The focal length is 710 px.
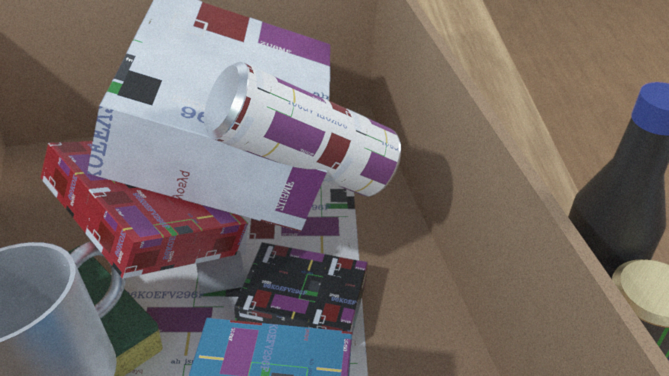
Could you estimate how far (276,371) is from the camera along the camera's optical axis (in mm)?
404

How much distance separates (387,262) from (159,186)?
0.22m

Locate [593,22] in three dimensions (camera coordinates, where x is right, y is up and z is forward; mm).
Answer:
(888, 570, 2435)

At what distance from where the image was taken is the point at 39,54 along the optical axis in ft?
2.17

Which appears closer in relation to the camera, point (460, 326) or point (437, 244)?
point (460, 326)

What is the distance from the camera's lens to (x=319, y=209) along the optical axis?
0.66 meters

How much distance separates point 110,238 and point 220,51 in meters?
0.18

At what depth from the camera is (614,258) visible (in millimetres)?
462

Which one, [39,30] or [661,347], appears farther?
[39,30]

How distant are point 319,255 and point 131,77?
8.12 inches

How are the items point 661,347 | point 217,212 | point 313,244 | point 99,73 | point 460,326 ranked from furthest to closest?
point 99,73
point 313,244
point 460,326
point 217,212
point 661,347

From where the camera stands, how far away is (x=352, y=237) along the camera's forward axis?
2.090 feet

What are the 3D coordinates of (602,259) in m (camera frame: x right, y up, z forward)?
(0.176, -0.047, 0.467)

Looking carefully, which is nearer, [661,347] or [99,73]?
[661,347]

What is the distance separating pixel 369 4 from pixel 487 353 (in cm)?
36.2

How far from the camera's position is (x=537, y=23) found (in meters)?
2.41

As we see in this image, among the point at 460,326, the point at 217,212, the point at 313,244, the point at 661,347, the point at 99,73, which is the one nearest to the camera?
the point at 661,347

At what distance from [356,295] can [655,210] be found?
0.22m

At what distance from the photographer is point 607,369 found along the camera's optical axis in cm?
38.6

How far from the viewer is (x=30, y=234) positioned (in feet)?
2.06

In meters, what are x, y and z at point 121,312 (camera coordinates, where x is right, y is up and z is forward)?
(-0.158, -0.093, 0.527)

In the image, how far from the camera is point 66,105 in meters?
0.70

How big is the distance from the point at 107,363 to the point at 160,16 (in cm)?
27.1
